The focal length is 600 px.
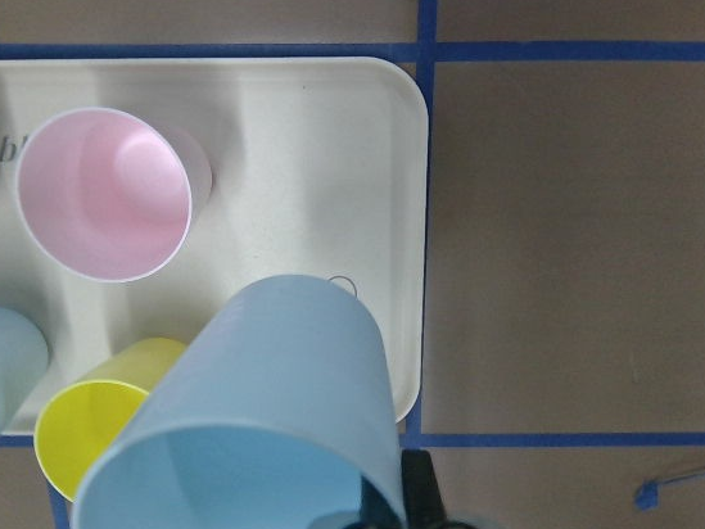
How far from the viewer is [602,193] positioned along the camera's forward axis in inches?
13.45

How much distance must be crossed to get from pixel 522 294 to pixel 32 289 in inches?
11.59

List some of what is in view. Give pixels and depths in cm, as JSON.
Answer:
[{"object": "yellow cup", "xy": [91, 429], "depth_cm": 33.5}, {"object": "blue cup", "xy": [265, 399], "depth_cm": 12.1}, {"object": "pink cup", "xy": [104, 193], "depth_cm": 31.7}]

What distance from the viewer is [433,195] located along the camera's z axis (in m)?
0.344

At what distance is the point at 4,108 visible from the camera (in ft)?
1.079

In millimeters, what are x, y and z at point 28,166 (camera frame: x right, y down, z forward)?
(-140, -43, 259)

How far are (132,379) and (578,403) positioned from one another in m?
0.269

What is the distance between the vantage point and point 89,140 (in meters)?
0.294

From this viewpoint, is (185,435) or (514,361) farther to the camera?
(514,361)

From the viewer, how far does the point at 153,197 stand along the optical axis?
33.5 cm

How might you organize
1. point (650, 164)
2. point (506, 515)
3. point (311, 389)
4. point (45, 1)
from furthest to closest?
1. point (506, 515)
2. point (650, 164)
3. point (45, 1)
4. point (311, 389)

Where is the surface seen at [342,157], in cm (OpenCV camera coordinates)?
(-0.6, -6.0, 33.5)

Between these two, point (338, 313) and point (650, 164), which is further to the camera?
point (650, 164)

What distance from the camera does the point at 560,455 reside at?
391 millimetres

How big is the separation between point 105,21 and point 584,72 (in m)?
0.258

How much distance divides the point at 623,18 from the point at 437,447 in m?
0.276

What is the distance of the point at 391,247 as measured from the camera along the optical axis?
13.76 inches

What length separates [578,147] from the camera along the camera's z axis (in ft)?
1.097
